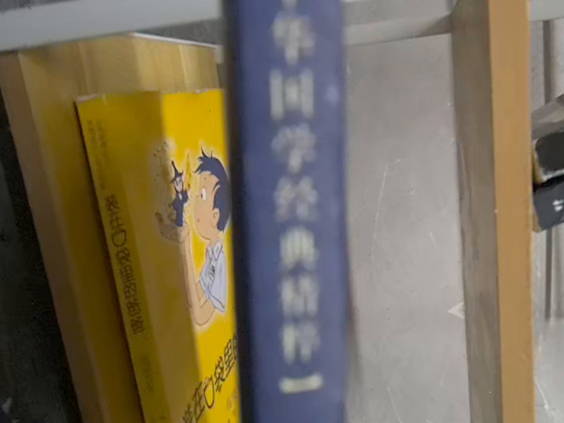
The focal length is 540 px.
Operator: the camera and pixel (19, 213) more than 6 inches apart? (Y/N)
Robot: Y
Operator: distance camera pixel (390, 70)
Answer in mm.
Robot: Approximately 507 millimetres
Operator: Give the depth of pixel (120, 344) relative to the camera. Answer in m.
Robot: Approximately 0.241 metres
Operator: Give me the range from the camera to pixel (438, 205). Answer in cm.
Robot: Approximately 51.8 centimetres
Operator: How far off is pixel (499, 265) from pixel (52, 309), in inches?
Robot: Approximately 7.8 inches
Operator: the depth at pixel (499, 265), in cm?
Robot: Approximately 17.6 centimetres
